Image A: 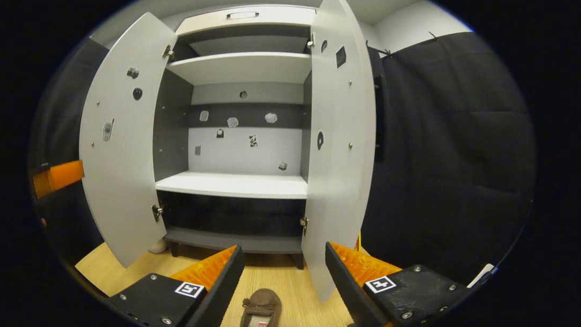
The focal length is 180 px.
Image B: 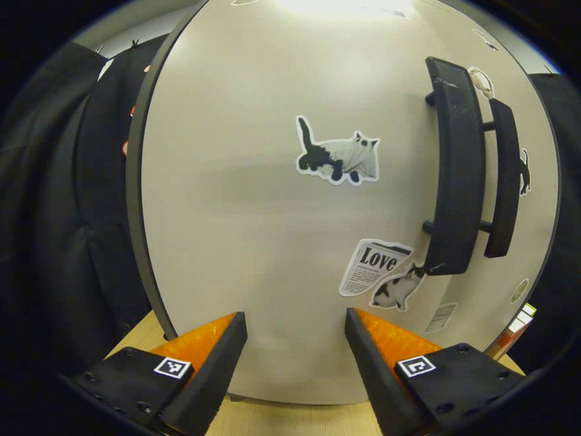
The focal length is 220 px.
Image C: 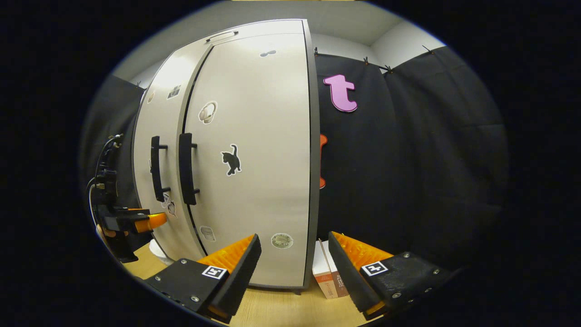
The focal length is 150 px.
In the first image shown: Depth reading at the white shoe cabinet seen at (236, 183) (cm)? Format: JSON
{"value_cm": 57}
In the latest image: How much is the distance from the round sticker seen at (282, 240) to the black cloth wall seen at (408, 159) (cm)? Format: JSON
{"value_cm": 89}
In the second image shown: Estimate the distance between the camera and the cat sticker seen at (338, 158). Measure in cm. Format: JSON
{"value_cm": 12}
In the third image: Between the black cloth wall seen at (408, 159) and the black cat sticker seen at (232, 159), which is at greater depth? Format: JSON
{"value": "black cloth wall"}
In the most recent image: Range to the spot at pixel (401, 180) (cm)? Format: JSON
{"value_cm": 73}
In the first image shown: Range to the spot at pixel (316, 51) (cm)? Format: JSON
{"value_cm": 36}
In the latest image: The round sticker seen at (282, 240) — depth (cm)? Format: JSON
{"value_cm": 26}
